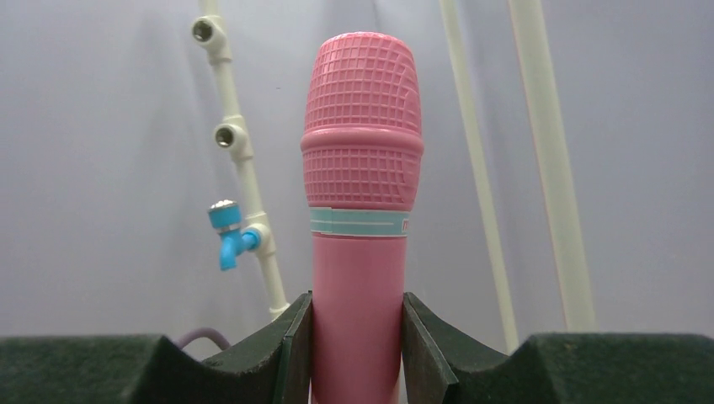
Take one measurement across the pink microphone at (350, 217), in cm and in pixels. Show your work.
True size: about 3.3 cm
Edge pixels: (311, 217), (407, 217)
Size in the image = 407 - 311 = 96 px
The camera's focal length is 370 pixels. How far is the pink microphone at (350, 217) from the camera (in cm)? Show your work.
Depth = focal length * true size / size in the image = 370 * 3.3 / 96 = 12.7 cm
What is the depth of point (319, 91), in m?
0.121
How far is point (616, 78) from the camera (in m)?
0.540
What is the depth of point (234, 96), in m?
0.538
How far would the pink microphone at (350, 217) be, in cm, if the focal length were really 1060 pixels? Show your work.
Depth = focal length * true size / size in the image = 1060 * 3.3 / 96 = 36.4 cm
